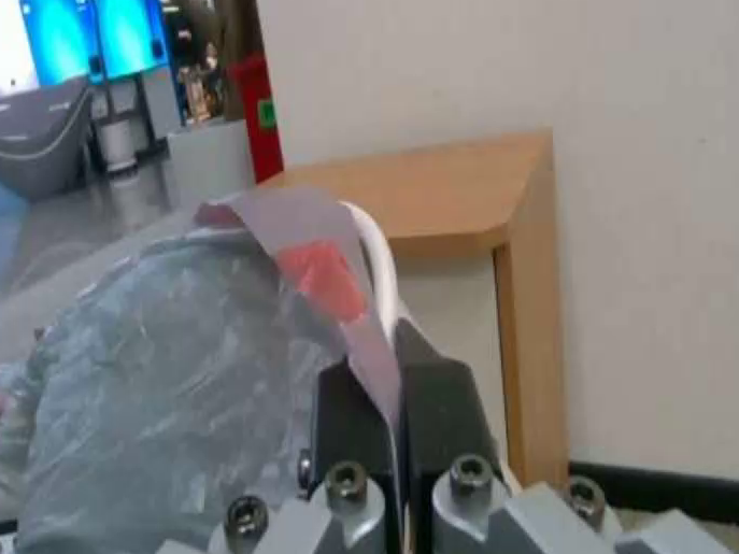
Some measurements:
Pixel (583, 142) is it farther from camera than pixel (492, 273)?
Yes.

Please give distance of pixel (58, 180) from pixel (583, 142).
About 217.0 inches.

Order pixel (8, 171) and pixel (394, 140) by distance to the camera: which is closest?
Pixel (394, 140).

Check: pixel (58, 180) nearer than 500 inches to camera?
Yes.

Where along the depth axis is pixel (377, 45), counting from the camera?
About 30.3 inches.

Depth estimate for pixel (624, 129), please.
About 27.1 inches.

